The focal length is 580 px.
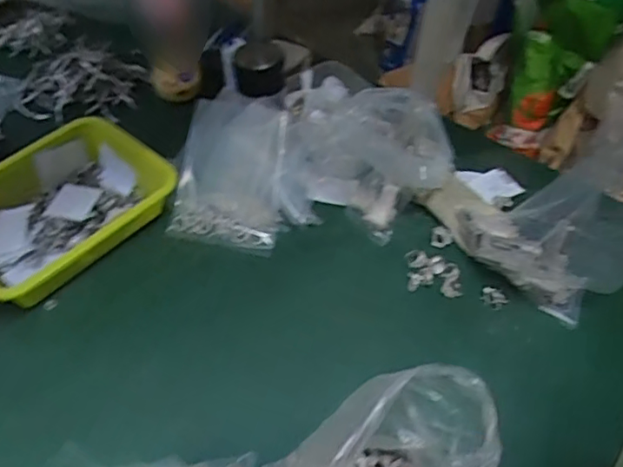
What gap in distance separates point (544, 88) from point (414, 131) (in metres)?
1.000

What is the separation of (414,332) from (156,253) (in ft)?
1.127

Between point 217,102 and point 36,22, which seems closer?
point 217,102

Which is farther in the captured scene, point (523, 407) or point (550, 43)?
point (550, 43)

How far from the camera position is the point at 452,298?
72.5 cm

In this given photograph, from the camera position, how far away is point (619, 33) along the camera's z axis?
143.7cm

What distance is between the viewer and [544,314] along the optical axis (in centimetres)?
71.5

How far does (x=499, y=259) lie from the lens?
728 millimetres

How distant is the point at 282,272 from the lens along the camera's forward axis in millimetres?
720

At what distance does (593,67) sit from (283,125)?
3.849 ft

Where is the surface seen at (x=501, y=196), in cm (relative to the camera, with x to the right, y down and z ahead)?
(27.6, -5.3, 83.6)

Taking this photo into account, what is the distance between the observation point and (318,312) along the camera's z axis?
2.297ft

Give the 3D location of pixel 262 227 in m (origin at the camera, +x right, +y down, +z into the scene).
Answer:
(-0.066, -0.008, 0.778)

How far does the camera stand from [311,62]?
99.3 cm

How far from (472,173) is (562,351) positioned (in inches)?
11.71

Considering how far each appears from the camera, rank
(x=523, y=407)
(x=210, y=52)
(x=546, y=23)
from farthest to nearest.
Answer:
1. (x=546, y=23)
2. (x=210, y=52)
3. (x=523, y=407)

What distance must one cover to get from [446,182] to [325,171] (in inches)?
6.71

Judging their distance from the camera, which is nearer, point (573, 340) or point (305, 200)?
point (573, 340)

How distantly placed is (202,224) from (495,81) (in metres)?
1.269

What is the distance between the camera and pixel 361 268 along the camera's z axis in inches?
29.19

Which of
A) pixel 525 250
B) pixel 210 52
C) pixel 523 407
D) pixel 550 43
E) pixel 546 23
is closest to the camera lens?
pixel 523 407

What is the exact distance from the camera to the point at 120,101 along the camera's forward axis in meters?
0.929

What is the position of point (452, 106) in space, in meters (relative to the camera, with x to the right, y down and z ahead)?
(0.447, -0.405, 1.833)
